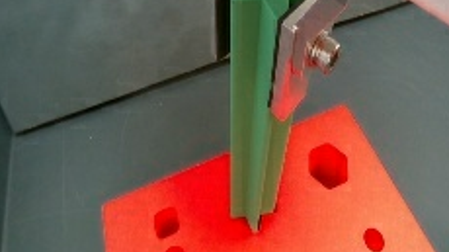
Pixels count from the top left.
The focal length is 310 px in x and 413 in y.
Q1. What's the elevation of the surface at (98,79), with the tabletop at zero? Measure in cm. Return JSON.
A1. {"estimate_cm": 2.1}

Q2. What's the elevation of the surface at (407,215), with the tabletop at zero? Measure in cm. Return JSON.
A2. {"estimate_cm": 4.9}

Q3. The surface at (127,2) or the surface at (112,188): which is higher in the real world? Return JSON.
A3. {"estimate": "surface at (127,2)"}

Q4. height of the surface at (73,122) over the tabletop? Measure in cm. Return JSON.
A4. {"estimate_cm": 0.0}

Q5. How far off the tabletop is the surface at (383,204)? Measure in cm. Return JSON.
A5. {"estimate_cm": 4.9}

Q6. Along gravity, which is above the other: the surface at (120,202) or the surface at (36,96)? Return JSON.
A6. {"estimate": "surface at (120,202)"}

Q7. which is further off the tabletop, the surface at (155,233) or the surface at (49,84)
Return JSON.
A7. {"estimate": "surface at (155,233)"}

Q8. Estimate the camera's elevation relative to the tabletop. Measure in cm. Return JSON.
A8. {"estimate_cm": 26.8}

